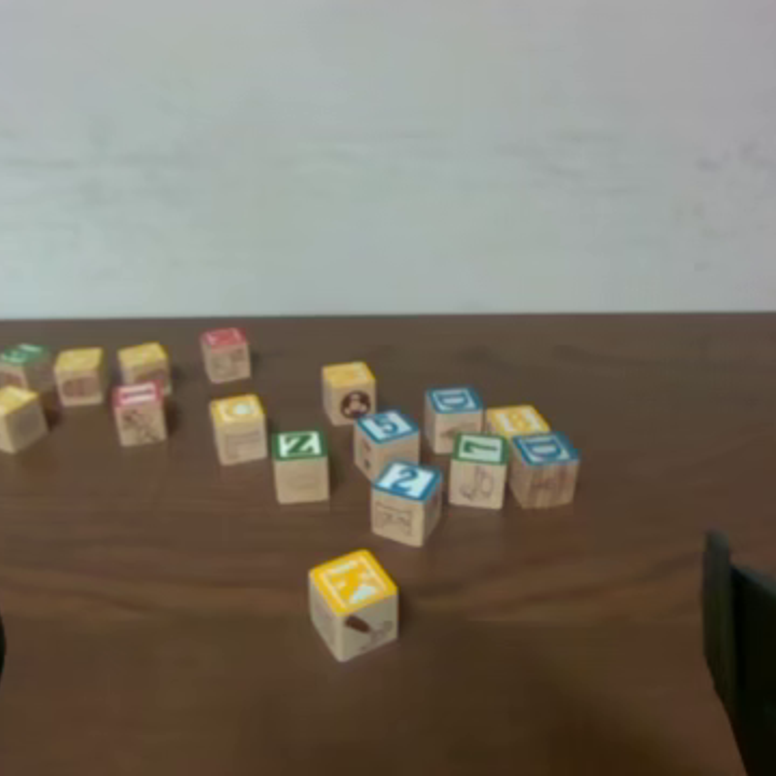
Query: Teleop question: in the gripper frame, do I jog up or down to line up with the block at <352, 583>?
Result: down
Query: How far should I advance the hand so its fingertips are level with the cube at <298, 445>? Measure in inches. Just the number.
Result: 10.9
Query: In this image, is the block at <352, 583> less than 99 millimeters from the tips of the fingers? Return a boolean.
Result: False
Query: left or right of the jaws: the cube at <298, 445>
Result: left
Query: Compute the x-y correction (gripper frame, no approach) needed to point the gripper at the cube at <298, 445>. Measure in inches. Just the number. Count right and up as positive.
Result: [-1.1, -5.0]
